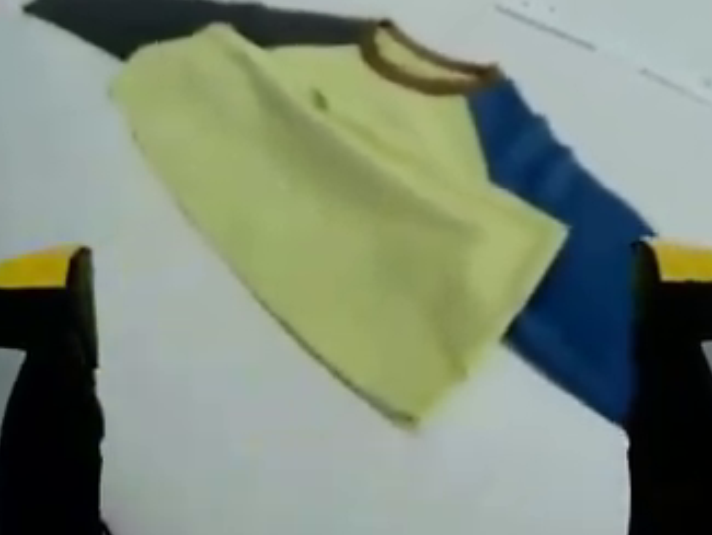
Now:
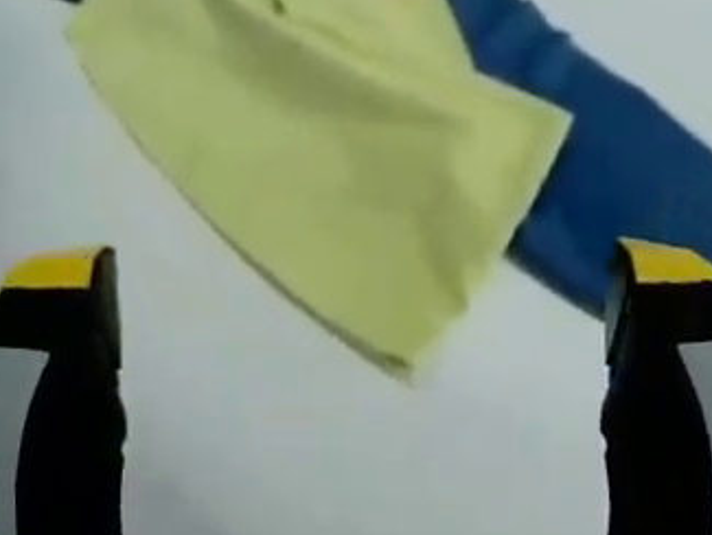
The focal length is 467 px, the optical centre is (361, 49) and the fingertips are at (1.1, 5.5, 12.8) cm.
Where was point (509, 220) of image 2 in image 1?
[507, 312]
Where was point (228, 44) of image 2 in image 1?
[272, 131]
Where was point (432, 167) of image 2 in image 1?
[446, 265]
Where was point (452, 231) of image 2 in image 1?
[460, 318]
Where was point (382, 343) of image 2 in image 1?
[394, 401]
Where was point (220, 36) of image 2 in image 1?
[264, 121]
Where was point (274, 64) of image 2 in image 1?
[315, 156]
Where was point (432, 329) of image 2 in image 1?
[436, 391]
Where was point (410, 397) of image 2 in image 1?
[414, 449]
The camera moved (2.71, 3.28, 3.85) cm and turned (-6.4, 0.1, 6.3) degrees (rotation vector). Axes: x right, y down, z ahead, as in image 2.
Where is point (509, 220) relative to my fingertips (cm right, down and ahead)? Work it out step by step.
Same point in image 1: (507, 312)
Lens distortion: too large to triangulate
Depth by eye ≈ 18.9 cm
Right of the camera ≈ 6.5 cm
Down from the camera ≈ 7.5 cm
Offset = (right, down, depth) - fingertips = (6.5, 7.5, 18.9) - (1.1, 5.5, 12.8) = (5.4, 2.0, 6.1) cm
Between the fingers? no
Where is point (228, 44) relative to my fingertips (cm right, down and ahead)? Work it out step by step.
Same point in image 1: (272, 131)
Lens distortion: small
Without the rotation = (272, 131) rotated by (6.4, -0.1, -6.3) degrees = (279, 87)
Shift in x = 279 - 228 = 51 px
Pixels from centre = 279 - 361 = -82 px
Depth = (focal length * move right - pixels from centre * move ahead) / shift = (467 * 2.71 - (-82) * 3.85) / 51 = (1265.57 - (-315.7)) / 51 = 1581.27 / 51 = 31.0 cm
Right of the camera ≈ -9.0 cm
Down from the camera ≈ -0.3 cm
Offset = (right, down, depth) - fingertips = (-9.0, -0.3, 31.0) - (1.1, 5.5, 12.8) = (-10.1, -5.8, 18.2) cm
Between the fingers? no
